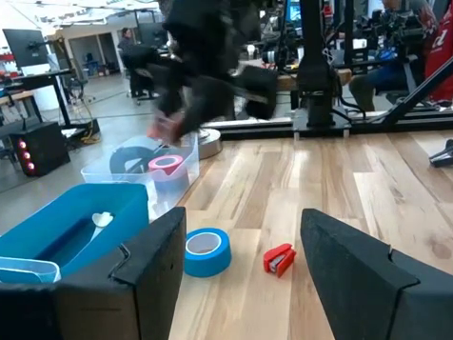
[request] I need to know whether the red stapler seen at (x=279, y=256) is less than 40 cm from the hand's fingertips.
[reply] Yes.
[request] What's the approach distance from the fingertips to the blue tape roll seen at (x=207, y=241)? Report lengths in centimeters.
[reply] It's 23.2 cm.
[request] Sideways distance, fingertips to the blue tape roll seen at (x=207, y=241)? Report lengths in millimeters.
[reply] Roughly 23 mm left for the blue tape roll seen at (x=207, y=241).
